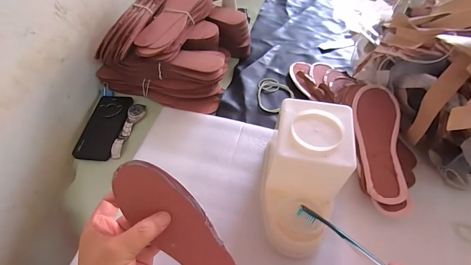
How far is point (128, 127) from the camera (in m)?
0.526
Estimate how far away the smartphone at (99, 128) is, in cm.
54.5
